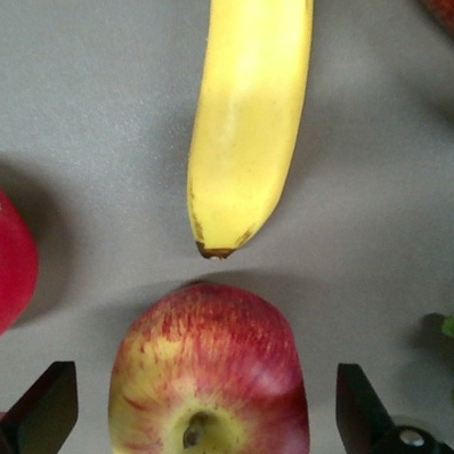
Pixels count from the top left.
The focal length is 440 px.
Viewed upside down, would the apple look lower in the photo than the banana?
Answer:
no
If you slide a sheet of paper up over the printed photo from its bottom edge, which of the apple or the banana gets hidden first?
Answer:
the apple
